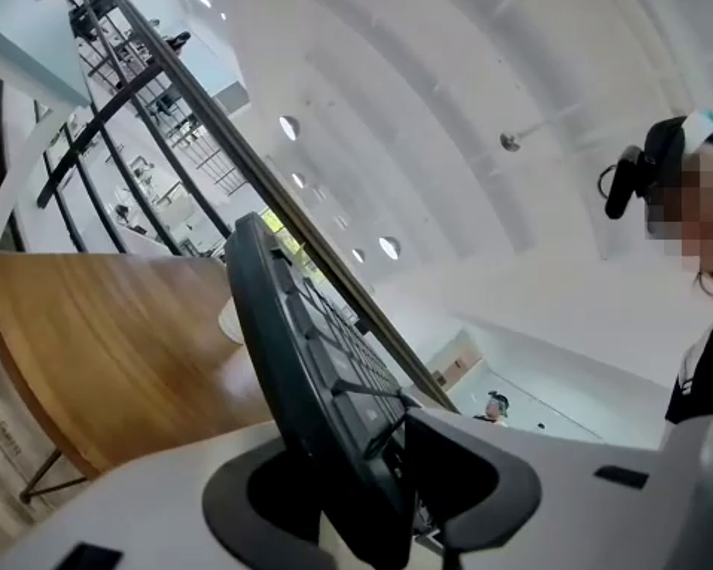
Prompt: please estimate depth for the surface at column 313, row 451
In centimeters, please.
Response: 6.5 cm

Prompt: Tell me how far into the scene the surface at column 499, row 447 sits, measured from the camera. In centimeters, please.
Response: 5.7 cm

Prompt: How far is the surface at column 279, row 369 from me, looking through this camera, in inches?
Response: 3.1 in

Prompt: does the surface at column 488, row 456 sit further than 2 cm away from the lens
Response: Yes

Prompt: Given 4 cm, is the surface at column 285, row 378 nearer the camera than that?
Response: No

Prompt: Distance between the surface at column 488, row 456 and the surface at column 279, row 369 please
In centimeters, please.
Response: 8.0 cm

